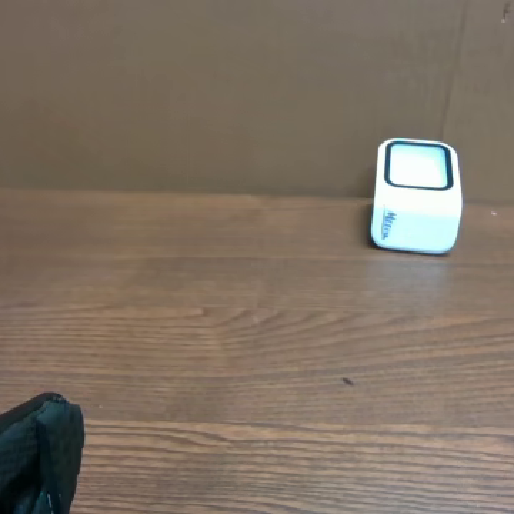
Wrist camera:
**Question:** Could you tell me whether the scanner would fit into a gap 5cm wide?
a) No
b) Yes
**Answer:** a) No

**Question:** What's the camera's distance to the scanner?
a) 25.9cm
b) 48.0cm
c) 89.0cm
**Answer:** b) 48.0cm

